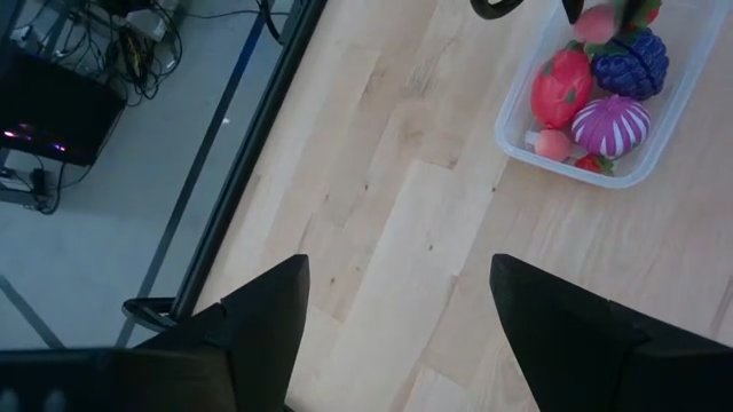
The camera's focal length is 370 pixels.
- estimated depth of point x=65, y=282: 205.5 centimetres
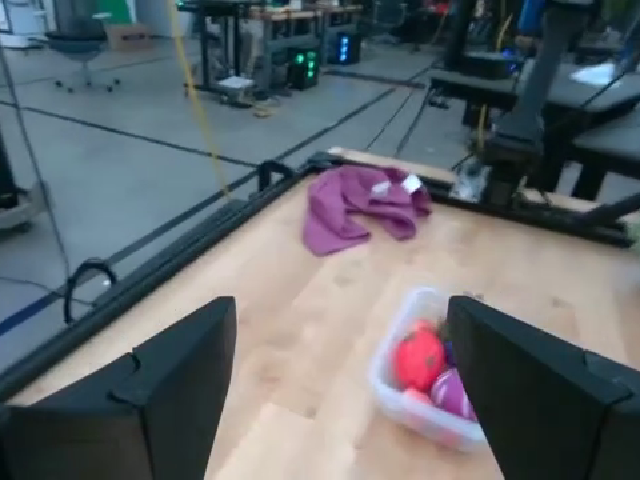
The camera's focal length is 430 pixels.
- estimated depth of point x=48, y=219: 223.5 centimetres
